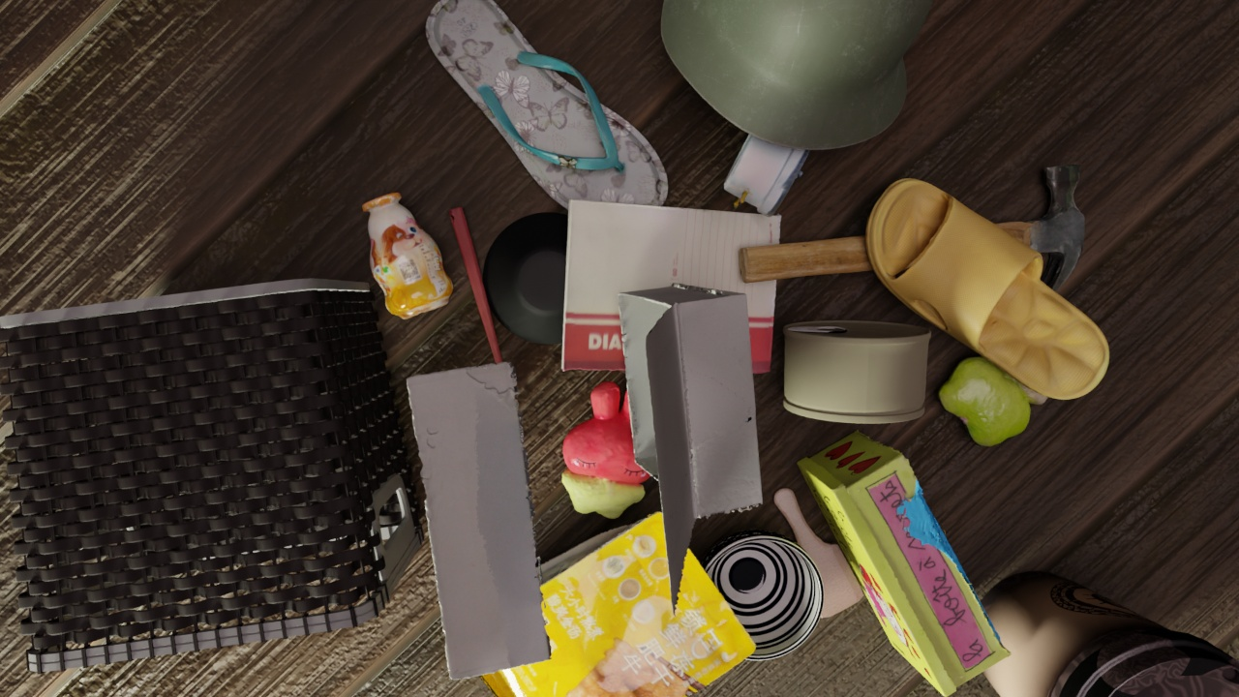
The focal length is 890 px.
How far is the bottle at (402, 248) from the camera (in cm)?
79.5
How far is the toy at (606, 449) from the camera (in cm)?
83.7
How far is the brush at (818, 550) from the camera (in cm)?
88.0
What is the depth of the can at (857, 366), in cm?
80.1
